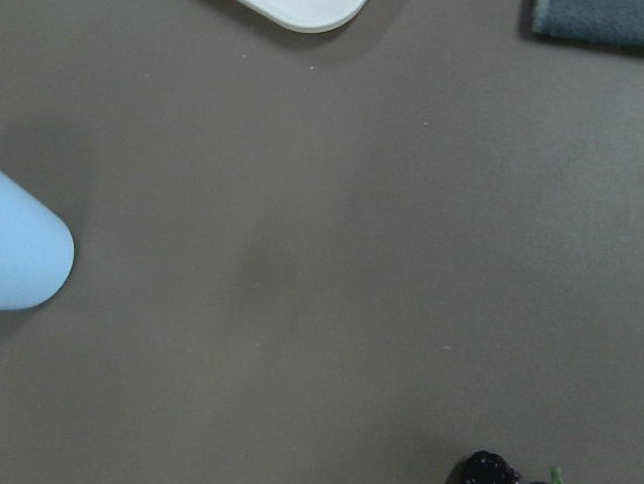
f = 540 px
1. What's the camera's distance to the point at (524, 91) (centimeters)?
Maybe 30.1 centimeters.
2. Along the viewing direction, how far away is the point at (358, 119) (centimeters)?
Around 30.7 centimeters.
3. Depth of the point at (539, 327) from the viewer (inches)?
Close to 10.7 inches.
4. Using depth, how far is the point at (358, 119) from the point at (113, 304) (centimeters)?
About 17.0 centimeters apart.
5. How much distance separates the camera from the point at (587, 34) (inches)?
That's 11.6 inches.
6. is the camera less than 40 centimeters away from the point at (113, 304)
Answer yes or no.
Yes.
